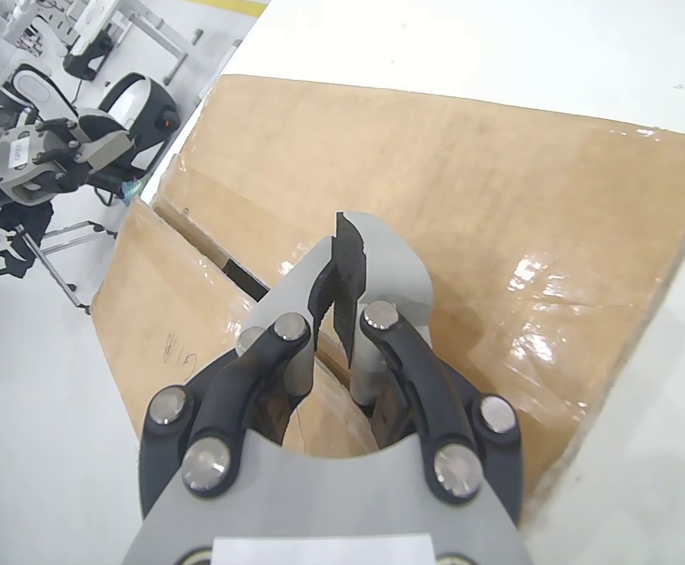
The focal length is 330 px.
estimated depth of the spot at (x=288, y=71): 48 cm
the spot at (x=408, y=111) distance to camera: 15 cm
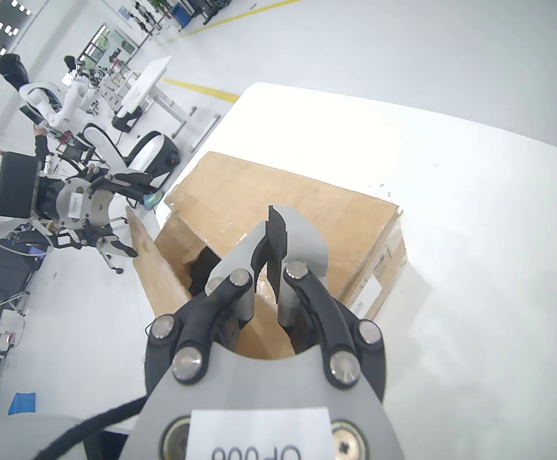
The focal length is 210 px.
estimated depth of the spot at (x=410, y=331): 24 cm
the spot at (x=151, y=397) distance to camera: 5 cm
